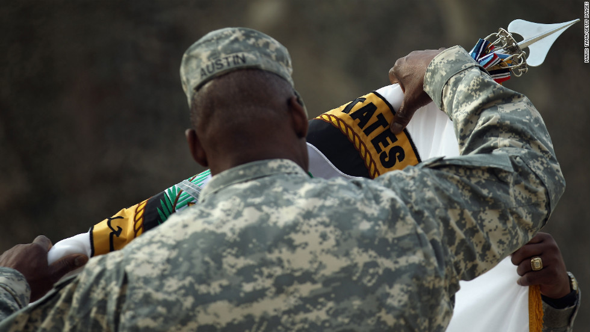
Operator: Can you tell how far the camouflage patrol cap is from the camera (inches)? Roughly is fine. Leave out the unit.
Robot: 47
